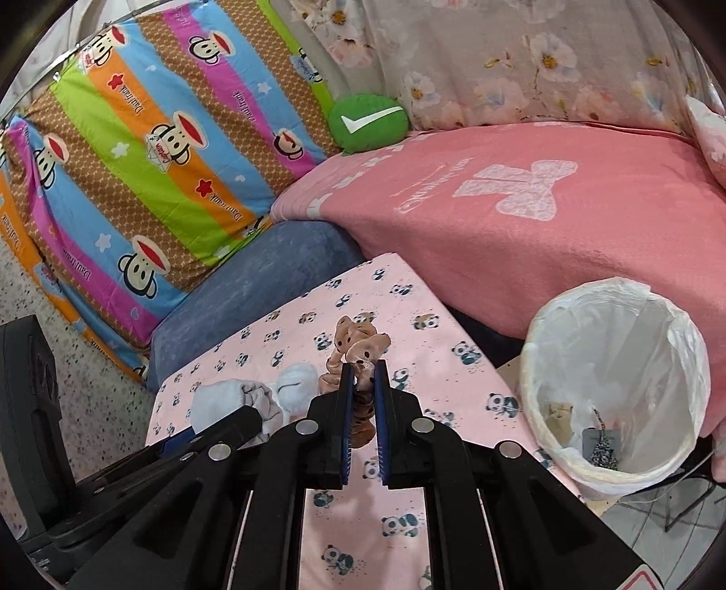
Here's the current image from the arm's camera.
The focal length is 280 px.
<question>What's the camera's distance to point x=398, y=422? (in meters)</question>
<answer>0.083 meters</answer>
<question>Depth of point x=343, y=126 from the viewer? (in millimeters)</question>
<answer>1059 millimeters</answer>
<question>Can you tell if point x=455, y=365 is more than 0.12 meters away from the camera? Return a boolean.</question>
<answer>true</answer>
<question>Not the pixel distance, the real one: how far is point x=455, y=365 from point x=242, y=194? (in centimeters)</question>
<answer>97.2 centimeters</answer>
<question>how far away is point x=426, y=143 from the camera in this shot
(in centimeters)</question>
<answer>87.2 centimeters</answer>
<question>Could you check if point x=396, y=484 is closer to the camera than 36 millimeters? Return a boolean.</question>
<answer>false</answer>
